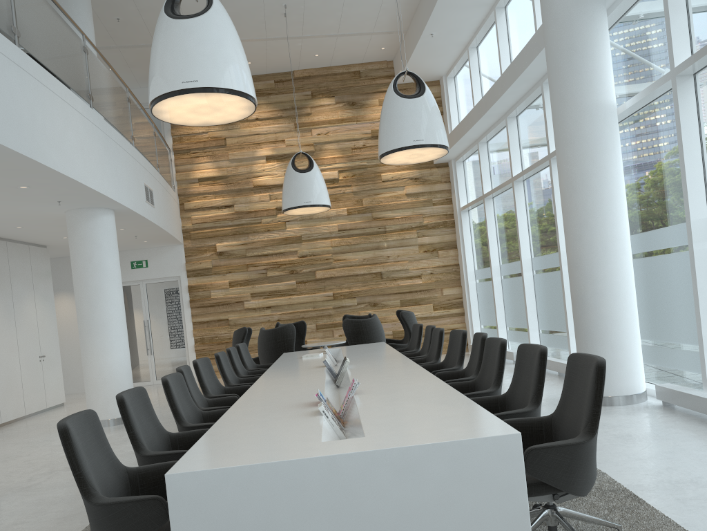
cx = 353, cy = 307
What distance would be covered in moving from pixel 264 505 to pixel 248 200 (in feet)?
38.9

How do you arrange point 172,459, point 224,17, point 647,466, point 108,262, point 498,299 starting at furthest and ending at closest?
1. point 498,299
2. point 108,262
3. point 224,17
4. point 647,466
5. point 172,459

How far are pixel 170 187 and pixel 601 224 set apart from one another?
9.11m

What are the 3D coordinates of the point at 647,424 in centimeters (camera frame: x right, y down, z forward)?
(264, 104, 550)

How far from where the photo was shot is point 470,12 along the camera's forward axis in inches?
417

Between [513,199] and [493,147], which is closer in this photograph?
[513,199]

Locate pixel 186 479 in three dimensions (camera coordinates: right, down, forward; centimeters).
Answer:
(-69, 71, 254)

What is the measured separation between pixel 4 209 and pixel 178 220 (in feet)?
17.8

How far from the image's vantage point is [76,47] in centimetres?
765

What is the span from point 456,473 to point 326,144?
12.1m

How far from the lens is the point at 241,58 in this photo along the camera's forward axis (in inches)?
195

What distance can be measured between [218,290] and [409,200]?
4.76 meters

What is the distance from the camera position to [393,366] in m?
5.69

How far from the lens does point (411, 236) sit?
13.8 meters

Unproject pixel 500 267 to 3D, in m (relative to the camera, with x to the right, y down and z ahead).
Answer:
(2.88, -0.78, 11.95)

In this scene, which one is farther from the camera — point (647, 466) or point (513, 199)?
point (513, 199)

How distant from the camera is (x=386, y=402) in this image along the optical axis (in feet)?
12.2

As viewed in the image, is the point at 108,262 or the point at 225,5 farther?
the point at 225,5

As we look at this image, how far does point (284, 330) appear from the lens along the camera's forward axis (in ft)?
31.4

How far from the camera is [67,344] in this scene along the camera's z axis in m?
13.8

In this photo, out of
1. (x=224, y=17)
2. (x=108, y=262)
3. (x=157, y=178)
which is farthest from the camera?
(x=157, y=178)

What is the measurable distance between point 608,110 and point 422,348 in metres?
3.54

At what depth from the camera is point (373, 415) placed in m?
3.33
